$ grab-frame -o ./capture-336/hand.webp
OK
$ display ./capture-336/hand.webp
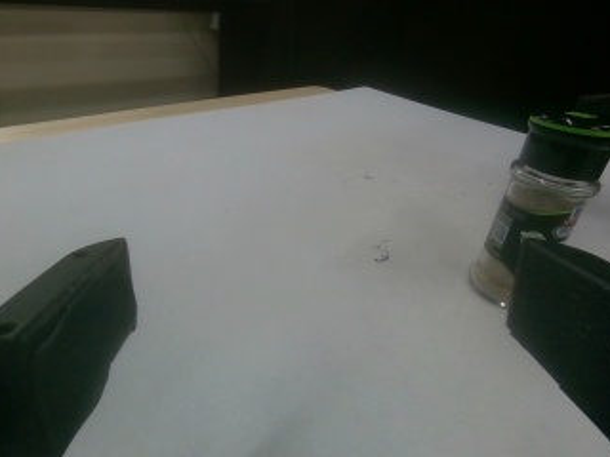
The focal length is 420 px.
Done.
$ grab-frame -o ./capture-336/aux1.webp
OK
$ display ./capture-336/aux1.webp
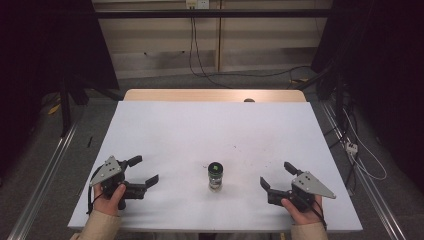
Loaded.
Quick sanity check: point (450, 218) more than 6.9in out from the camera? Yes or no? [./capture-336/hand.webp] yes
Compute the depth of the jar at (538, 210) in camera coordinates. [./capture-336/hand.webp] about 9.0in
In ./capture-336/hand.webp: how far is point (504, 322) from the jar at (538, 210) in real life about 2.6in
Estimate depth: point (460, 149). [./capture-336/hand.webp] about 19.6in
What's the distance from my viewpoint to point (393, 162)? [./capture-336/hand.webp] about 16.8in
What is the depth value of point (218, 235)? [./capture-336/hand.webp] about 10.6in
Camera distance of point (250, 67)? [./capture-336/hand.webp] about 56.2in
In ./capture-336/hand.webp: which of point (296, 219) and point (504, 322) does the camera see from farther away point (296, 219)
